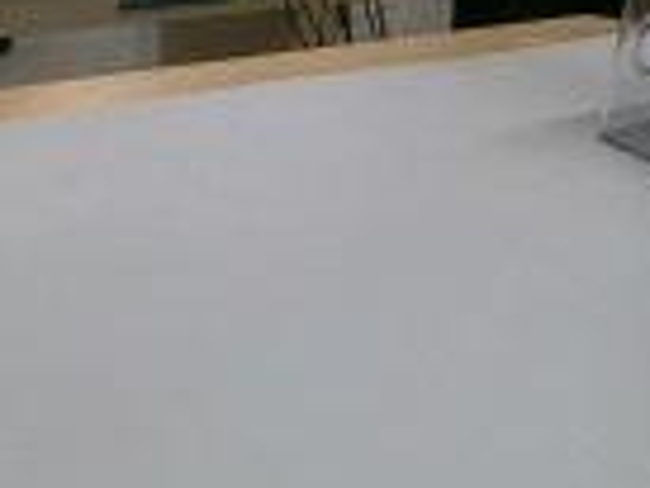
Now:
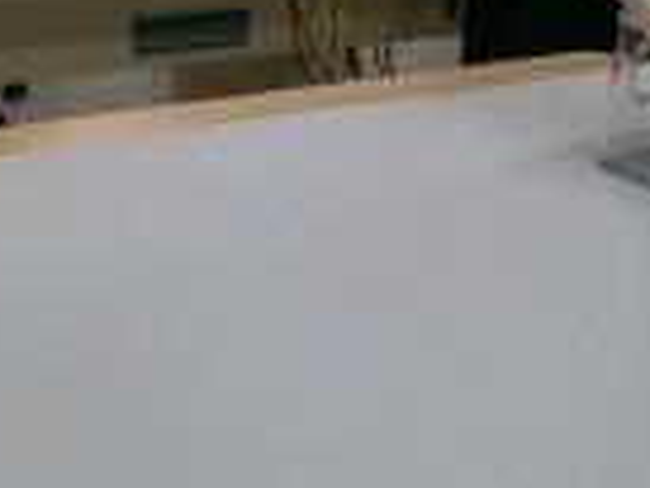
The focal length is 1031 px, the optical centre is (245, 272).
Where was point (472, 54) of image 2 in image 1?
[464, 15]
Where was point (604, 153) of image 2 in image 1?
[607, 127]
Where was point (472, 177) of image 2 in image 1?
[469, 152]
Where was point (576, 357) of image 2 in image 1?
[579, 351]
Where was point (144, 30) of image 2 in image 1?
out of view
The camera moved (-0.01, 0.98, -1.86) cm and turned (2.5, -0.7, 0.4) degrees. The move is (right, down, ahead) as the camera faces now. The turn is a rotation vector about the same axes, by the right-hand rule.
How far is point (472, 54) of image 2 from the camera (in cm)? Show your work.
Match in image 1: (464, 15)
Lens distortion: small
Without the rotation = (464, 15) rotated by (-2.5, 0.7, -0.4) degrees = (473, 60)
Disparity in y = 60 − 54 = 6 px, too small to triangulate
Depth by eye ≈ 163.5 cm
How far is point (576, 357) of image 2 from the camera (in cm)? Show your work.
Match in image 1: (579, 351)
Lens distortion: small
Without the rotation = (579, 351) rotated by (-2.5, 0.7, -0.4) degrees = (595, 394)
Disparity in y = 394 − 357 = 37 px
Pixels from centre = 394 − 272 = 122 px
Depth = (focal length × move down − pixels from centre × move ahead) / disparity = (1031 × 0.98 − 122 × (-1.86)) / 37 = (1010.38 − (-226.92)) / 37 = 1237.3 / 37 = 33.4 cm
